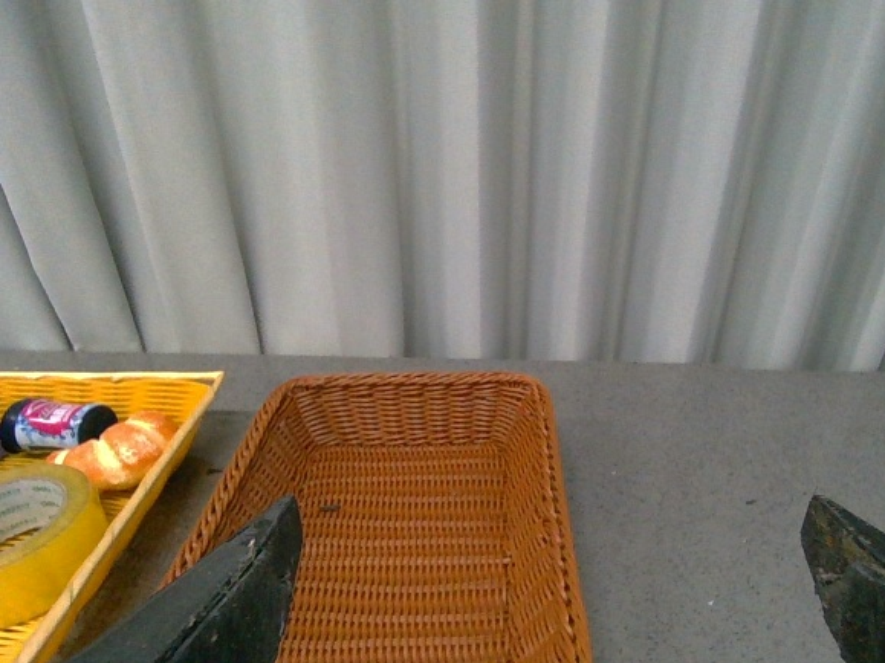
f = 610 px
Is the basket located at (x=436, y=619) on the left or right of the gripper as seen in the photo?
Left

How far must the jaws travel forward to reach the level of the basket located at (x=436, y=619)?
191 millimetres

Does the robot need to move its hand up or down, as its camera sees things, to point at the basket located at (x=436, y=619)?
Down

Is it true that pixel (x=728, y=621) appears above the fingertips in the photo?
No

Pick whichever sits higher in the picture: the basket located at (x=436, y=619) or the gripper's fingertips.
The gripper's fingertips

